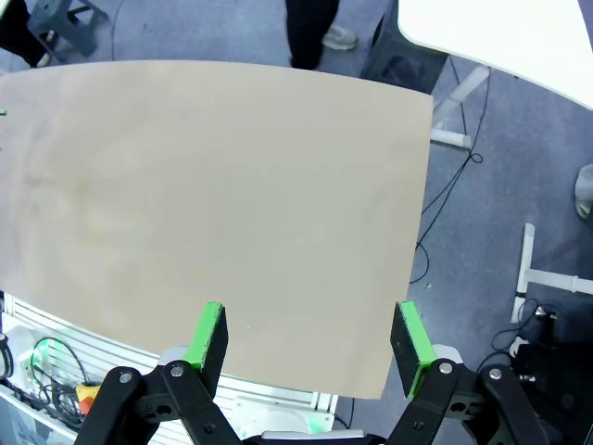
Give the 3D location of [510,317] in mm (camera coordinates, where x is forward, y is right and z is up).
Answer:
(1433, 1079, -448)

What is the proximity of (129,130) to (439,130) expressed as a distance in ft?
4.409

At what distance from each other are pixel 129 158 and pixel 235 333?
404 mm

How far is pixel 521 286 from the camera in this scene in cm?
140.7

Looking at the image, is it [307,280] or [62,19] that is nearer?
[307,280]

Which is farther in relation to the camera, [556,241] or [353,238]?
[556,241]

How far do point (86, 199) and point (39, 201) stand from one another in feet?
0.518

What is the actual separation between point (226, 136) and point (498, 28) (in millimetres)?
676

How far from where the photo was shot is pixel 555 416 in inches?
35.78

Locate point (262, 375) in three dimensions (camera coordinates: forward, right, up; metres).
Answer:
(0.591, -0.067, -0.274)

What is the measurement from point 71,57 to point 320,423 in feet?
7.420

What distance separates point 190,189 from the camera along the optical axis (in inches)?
23.76

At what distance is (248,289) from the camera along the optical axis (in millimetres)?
595

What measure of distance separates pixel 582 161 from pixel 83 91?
90.50 inches

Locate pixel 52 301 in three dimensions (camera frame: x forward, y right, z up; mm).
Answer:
(613, -565, -166)

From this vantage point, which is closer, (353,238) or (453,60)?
(353,238)

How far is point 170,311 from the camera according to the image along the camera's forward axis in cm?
60.1

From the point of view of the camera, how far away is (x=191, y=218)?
0.602 m

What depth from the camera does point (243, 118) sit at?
0.603m

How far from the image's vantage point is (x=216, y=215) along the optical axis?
600 mm

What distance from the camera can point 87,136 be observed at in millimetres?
617
